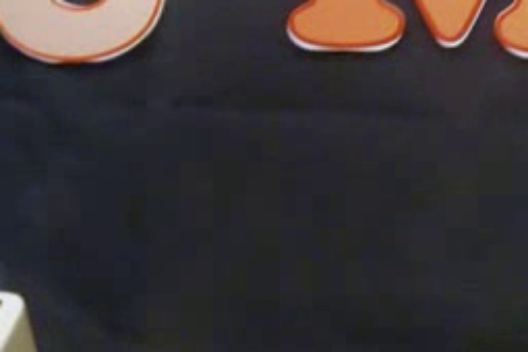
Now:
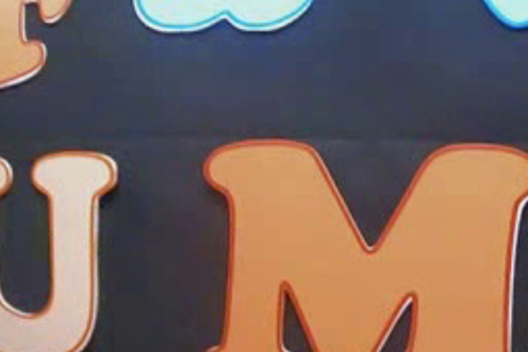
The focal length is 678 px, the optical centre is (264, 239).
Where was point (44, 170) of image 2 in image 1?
out of view
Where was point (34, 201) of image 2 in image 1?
out of view
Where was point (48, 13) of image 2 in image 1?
out of view
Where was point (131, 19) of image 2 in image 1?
out of view
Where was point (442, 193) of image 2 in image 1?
out of view
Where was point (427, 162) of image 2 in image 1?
out of view
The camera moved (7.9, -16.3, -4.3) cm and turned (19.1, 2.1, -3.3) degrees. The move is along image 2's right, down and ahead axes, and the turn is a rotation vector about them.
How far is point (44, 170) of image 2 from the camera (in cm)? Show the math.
Match in image 1: out of view, so can't triangulate
Depth by eye ≈ 81.0 cm
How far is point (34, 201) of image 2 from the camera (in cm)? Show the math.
Match in image 1: out of view, so can't triangulate
Depth by eye ≈ 81.4 cm
